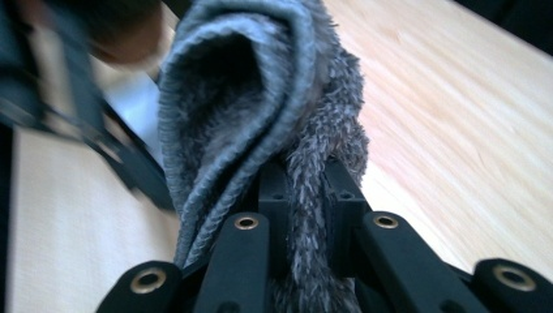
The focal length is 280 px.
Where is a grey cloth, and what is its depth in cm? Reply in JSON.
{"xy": [261, 118], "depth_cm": 8.0}
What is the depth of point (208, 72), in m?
0.086
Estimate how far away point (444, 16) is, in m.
0.429
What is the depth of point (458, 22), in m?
0.420
